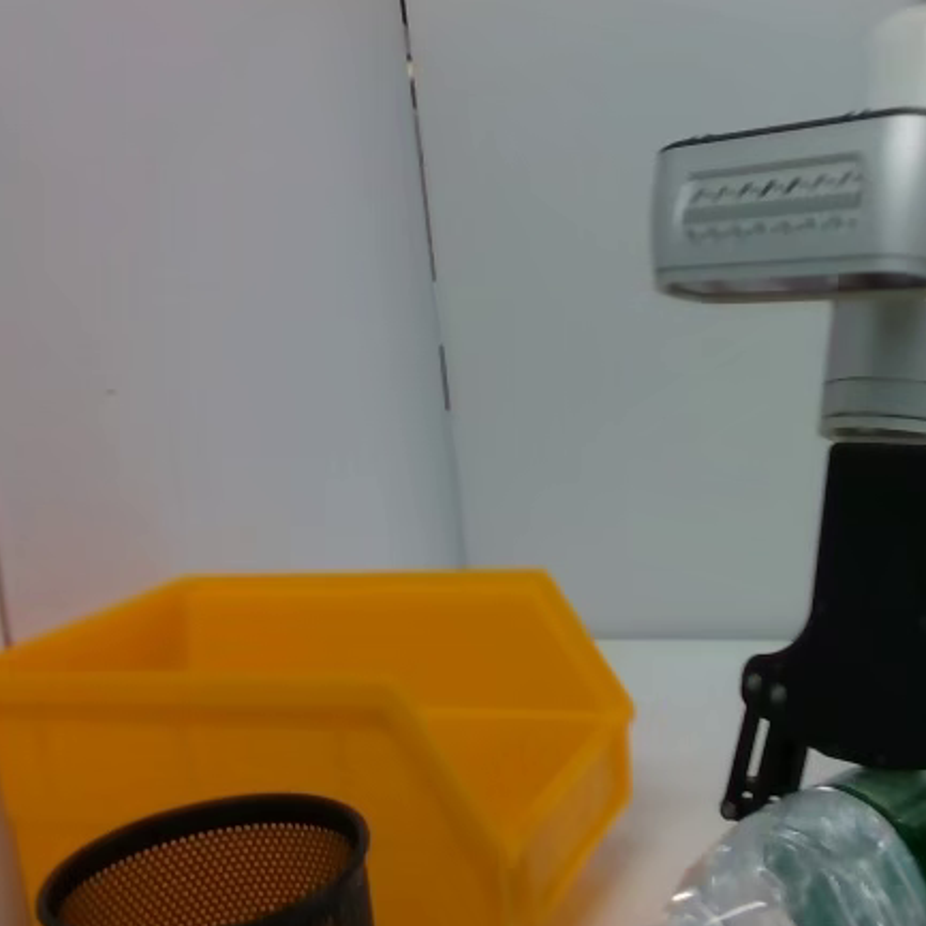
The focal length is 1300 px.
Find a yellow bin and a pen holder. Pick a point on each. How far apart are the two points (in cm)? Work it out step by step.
Yellow bin: at (315, 704), depth ~ 42.6 cm
Pen holder: at (208, 875), depth ~ 36.4 cm
Gap in the image plane ~ 3.7 cm
Depth gap = 42.6 - 36.4 = 6.2 cm
Distance = sqrt(gap in the image plane**2 + depth gap**2) = sqrt(3.7**2 + 6.2**2) = 7.2 cm
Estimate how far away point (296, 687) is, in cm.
42.7
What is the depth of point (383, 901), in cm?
43.3
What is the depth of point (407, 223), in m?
0.809
